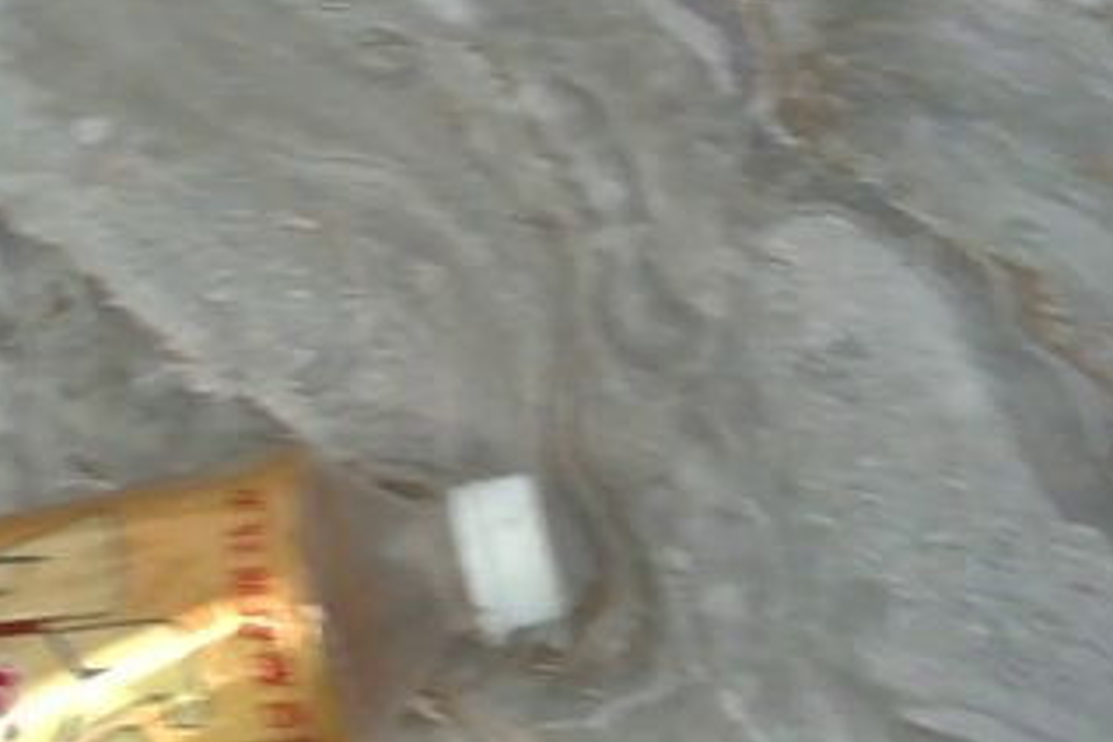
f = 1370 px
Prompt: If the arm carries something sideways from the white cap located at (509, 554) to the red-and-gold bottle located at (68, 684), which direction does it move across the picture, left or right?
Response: left

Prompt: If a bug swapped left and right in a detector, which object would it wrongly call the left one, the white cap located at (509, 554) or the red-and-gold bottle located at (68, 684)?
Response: the white cap

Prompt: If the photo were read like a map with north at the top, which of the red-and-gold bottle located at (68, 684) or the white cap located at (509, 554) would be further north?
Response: the white cap

